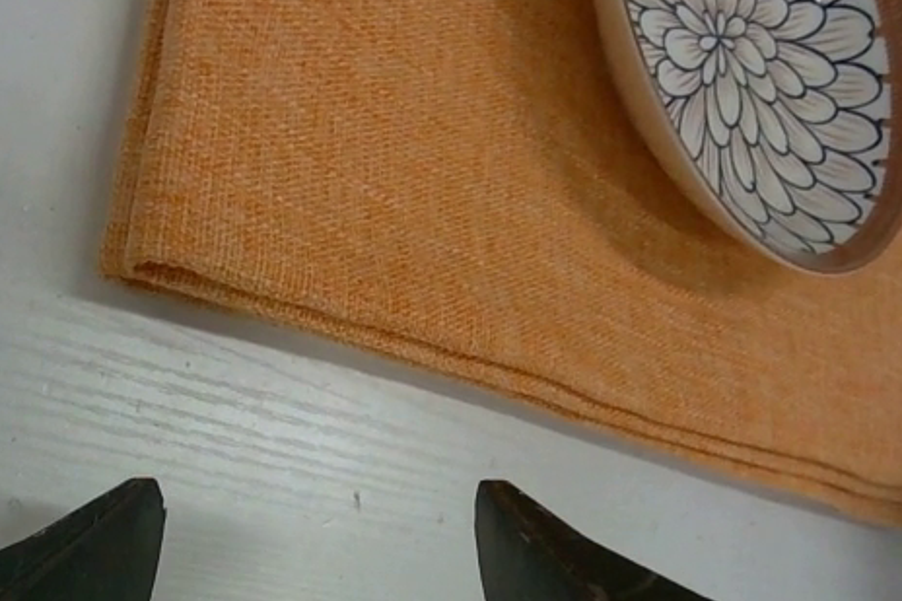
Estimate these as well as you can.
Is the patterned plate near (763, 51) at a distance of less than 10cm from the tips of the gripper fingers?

no

